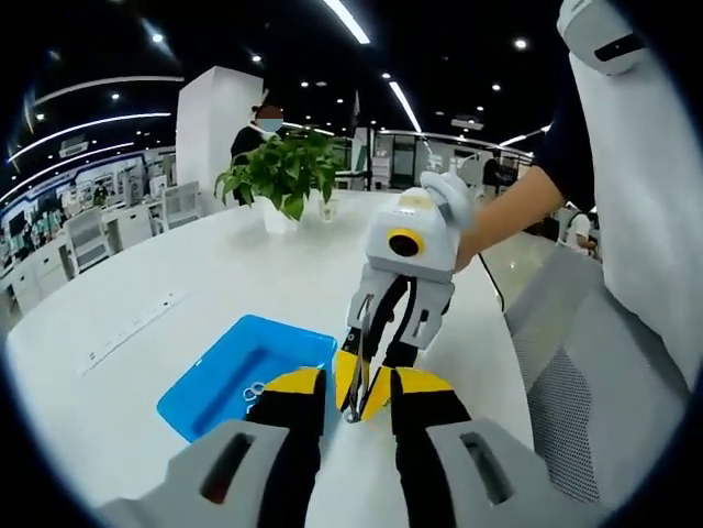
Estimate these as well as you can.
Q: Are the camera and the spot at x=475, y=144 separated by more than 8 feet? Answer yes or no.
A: yes
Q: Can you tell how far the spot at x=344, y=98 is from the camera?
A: 13.2 feet, roughly.
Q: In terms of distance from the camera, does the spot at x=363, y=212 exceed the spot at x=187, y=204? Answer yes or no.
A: no
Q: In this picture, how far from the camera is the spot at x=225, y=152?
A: Approximately 8.4 feet.
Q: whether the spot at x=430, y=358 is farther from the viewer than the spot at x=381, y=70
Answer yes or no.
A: no
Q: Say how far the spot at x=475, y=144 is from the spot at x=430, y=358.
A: The distance is about 20.0 feet.
